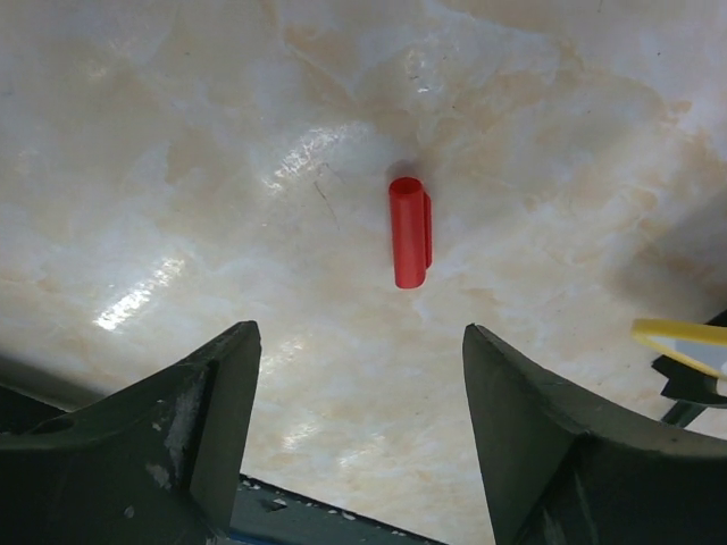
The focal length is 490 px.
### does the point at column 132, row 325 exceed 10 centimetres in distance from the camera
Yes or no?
Yes.

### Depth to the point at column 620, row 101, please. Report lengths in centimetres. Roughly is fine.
15 centimetres.

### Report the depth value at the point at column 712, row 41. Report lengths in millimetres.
142 millimetres.

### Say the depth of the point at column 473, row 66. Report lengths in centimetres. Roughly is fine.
14 centimetres.

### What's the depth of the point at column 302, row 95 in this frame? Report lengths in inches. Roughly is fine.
5 inches.

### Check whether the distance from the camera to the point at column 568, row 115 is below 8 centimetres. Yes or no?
No.

